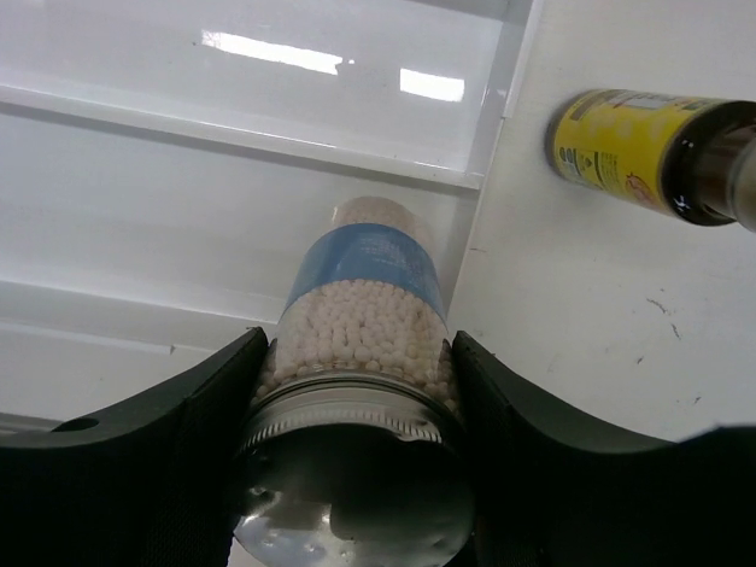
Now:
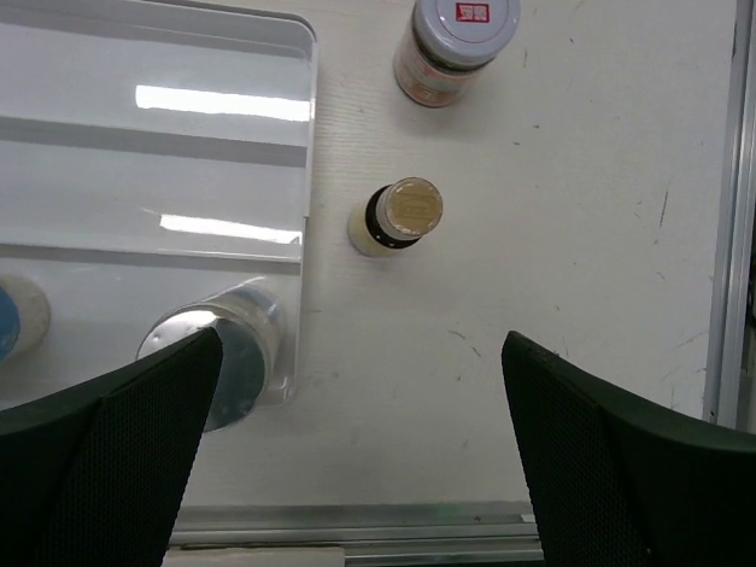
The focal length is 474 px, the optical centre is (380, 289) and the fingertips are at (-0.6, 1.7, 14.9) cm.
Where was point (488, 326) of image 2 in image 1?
[706, 301]
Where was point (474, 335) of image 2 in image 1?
[680, 310]
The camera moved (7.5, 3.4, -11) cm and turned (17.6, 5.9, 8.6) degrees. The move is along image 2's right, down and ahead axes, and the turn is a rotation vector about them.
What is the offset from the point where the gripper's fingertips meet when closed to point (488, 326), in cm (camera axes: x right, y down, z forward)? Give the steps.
In image 1: (706, 301)
Lens distortion: small
Without the rotation = (706, 301) rotated by (-17.6, -5.9, -8.6) degrees = (658, 401)
Shift in x = 658 - 488 = 170 px
Pixels from centre = 658 - 380 = 278 px
Depth = (focal length * move right - pixels from centre * move ahead) / shift = (474 * 7.5 - 278 * (-11)) / 170 = (3555 - (-3058)) / 170 = 6613 / 170 = 38.9 cm
Right of the camera = (x - centre x) * depth / focal length = (488 - 380) * 38.9 / 474 = 8.9 cm
Down from the camera = (y - centre y) * depth / focal length = (326 - 289) * 38.9 / 474 = 3.0 cm
From the fingertips = (right, down, depth) - fingertips = (8.9, 3.0, 38.9) - (-0.6, 1.7, 14.9) = (9.5, 1.3, 24.0) cm
If I closed now, would that point be between the fingertips? no
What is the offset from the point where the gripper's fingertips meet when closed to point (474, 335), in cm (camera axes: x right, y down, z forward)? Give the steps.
In image 1: (680, 310)
Lens distortion: small
Without the rotation = (680, 310) rotated by (-17.6, -5.9, -8.6) degrees = (638, 414)
Shift in x = 638 - 474 = 164 px
Pixels from centre = 638 - 380 = 258 px
Depth = (focal length * move right - pixels from centre * move ahead) / shift = (474 * 7.5 - 258 * (-11)) / 164 = (3555 - (-2838)) / 164 = 6393 / 164 = 39.0 cm
Right of the camera = (x - centre x) * depth / focal length = (474 - 380) * 39.0 / 474 = 7.7 cm
Down from the camera = (y - centre y) * depth / focal length = (335 - 289) * 39.0 / 474 = 3.8 cm
From the fingertips = (right, down, depth) - fingertips = (7.7, 3.8, 39.0) - (-0.6, 1.7, 14.9) = (8.3, 2.1, 24.1) cm
If I closed now, would that point be between the fingertips? no
